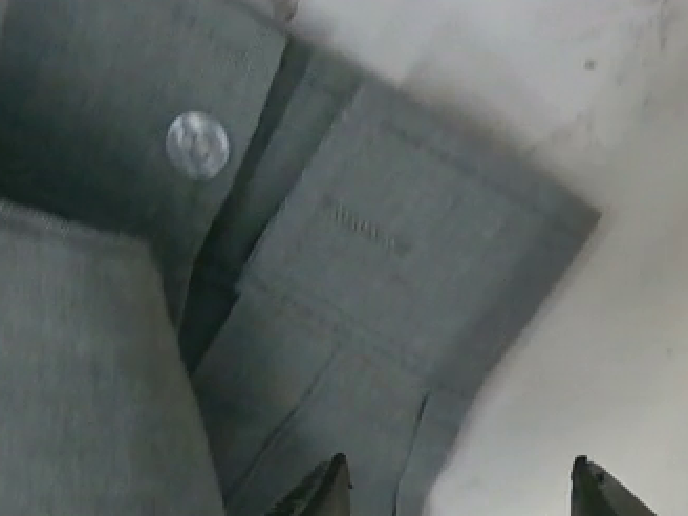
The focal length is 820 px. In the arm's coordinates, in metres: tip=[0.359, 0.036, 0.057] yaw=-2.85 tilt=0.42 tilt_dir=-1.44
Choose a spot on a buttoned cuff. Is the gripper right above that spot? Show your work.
Buttoned cuff: at (326, 235)
Spot straight below the gripper: (446, 393)
Error right in the picture ≈ -0.023 m
Error up in the picture ≈ 0.037 m
Picture right, in the arm's axes = (cos(yaw), sin(yaw)) = (cos(-2.85), sin(-2.85)) = (-0.958, -0.287)
Picture up, in the arm's axes = (-sin(yaw), cos(yaw)) = (0.287, -0.958)
Move = error right × picture right + error up × picture up = -0.023 × (-0.958, -0.287) + 0.037 × (0.287, -0.958) = (0.033, -0.029) m
New position = tip + move = (0.359, 0.036) + (0.033, -0.029) = (0.392, 0.007) m
Distance to move = √(0.033² + (-0.029)²) = 0.044 m
Lined up (within 0.02 m)? 0.044 ≥ 0.02, so no
